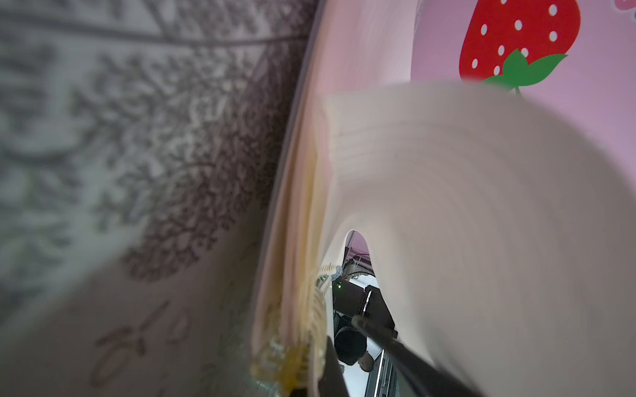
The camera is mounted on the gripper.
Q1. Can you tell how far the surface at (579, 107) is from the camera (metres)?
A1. 0.432 metres

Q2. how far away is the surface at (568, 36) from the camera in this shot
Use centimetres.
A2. 39.3 centimetres

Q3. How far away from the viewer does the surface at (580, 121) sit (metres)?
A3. 0.442 metres

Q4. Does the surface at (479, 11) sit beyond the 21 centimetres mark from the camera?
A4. Yep

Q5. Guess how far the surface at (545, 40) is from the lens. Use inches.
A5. 16.0 inches

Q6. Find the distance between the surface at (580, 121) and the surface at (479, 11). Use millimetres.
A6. 260 millimetres

